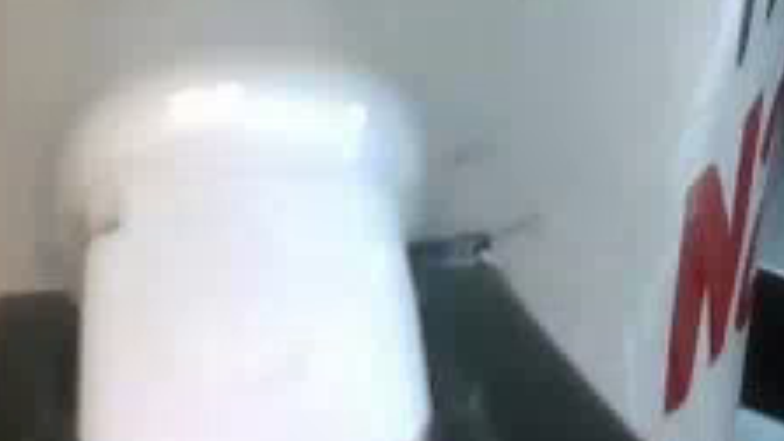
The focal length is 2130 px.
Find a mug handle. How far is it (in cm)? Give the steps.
Pixel: (257, 397)
Edges: (82, 416), (428, 400)
Span in the image = sqrt((428 - 82)^2 + (416 - 400)^2) = 346 px
Physical span ≈ 1.5 cm
Depth = focal length * physical span / span in the image = 2130 * 1.5 / 346 = 9.2 cm
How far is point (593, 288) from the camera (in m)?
0.137
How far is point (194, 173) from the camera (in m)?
0.107
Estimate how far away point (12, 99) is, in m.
0.114
